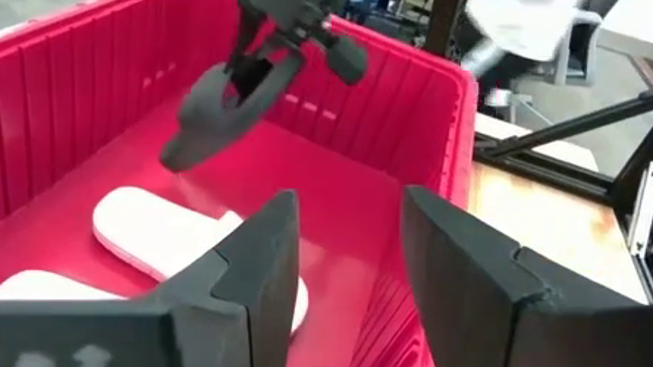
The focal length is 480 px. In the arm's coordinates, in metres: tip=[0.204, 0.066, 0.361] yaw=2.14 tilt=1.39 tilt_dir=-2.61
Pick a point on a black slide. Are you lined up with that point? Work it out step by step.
Black slide: at (223, 104)
Where the gripper would land if it went straight down: below the image
Gap right in the image ≈ -0.065 m
Gap up in the image ≈ 0.321 m
Image right, in the arm's axes = (cos(yaw), sin(yaw)) = (cos(2.14), sin(2.14)) = (-0.539, 0.842)
Image up, in the arm's axes = (-sin(yaw), cos(yaw)) = (-0.842, -0.539)
Move = gap right * image right + gap up * image up = -0.065 * (-0.539, 0.842) + 0.321 * (-0.842, -0.539) = (-0.235, -0.228) m
New position = tip + move = (0.204, 0.066) + (-0.235, -0.228) = (-0.031, -0.162) m
Distance to move = sqrt((-0.235)^2 + (-0.228)^2) = 0.327 m
Lined up (within 0.02 m)? 0.327 >= 0.02, so no
